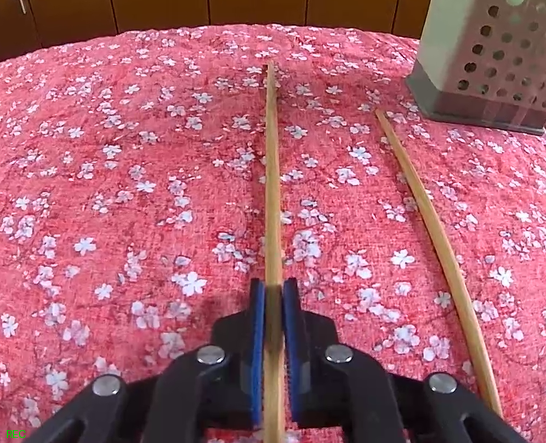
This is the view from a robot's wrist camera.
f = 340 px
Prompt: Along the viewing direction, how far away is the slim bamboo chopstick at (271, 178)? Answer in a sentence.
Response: Relative to the camera, the slim bamboo chopstick at (271, 178) sits at a depth of 0.164 m.

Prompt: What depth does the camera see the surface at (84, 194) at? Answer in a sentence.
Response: The distance from the camera to the surface at (84, 194) comes out to 0.159 m.

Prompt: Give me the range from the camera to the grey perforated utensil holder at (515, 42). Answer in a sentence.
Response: The camera sees the grey perforated utensil holder at (515, 42) at a depth of 0.151 m.

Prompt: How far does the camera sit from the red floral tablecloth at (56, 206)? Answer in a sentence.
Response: In camera coordinates, the red floral tablecloth at (56, 206) has a depth of 0.153 m.

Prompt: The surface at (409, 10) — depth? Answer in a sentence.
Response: Relative to the camera, the surface at (409, 10) sits at a depth of 1.121 m.

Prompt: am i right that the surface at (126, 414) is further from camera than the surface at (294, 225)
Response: no

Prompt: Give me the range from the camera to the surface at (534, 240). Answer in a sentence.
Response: Seen from the camera, the surface at (534, 240) lies at a depth of 0.150 m.

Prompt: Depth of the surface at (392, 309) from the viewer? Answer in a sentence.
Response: From the viewpoint of this photo, the surface at (392, 309) is 0.129 m away.

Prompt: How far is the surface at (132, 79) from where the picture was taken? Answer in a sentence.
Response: Looking through the camera, the surface at (132, 79) is about 0.224 m away.

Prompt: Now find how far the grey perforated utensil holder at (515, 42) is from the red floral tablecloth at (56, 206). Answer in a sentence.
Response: The red floral tablecloth at (56, 206) and the grey perforated utensil holder at (515, 42) sit about 0.291 m from each other.

